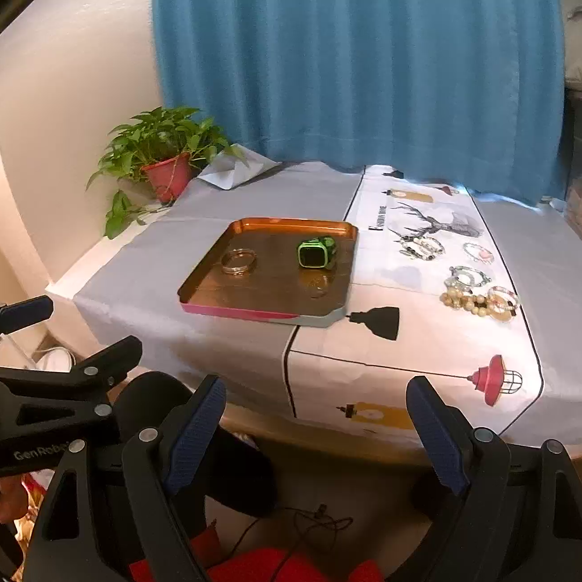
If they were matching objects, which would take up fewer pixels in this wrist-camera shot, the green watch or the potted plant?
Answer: the potted plant
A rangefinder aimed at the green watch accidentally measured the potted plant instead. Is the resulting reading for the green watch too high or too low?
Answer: too high
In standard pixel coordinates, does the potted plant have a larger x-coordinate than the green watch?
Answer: no
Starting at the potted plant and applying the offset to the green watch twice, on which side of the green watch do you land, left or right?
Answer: right
